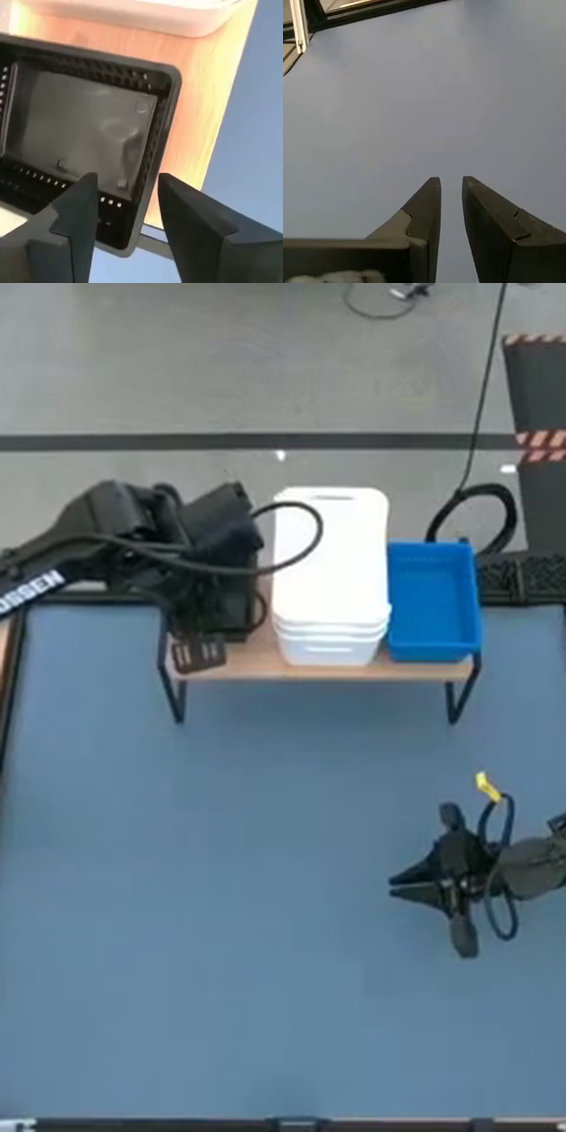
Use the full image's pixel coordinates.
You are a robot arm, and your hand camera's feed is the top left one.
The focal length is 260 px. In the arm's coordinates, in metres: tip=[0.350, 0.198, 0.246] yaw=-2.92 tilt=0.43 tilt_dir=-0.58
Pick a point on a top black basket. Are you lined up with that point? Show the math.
Top black basket: pixel (66, 140)
Going straight down, the gripper lands at: (147, 171)
Offset right in the image ≈ -0.076 m
Offset up in the image ≈ 0.017 m
Image right, in the arm's axes = (cos(yaw), sin(yaw)) = (cos(-2.92), sin(-2.92)) = (-0.976, -0.220)
Image up, in the arm's axes = (-sin(yaw), cos(yaw)) = (0.220, -0.976)
Move = offset right × image right + offset up × image up = -0.076 × (-0.976, -0.220) + 0.017 × (0.220, -0.976) = (0.078, 0.000) m
Target = tip + move = (0.350, 0.198) + (0.078, 0.000) = (0.428, 0.198) m
Distance to move = √(0.078² + 0.000²) = 0.078 m
Lined up (within 0.02 m)? 0.078 ≥ 0.02, so no
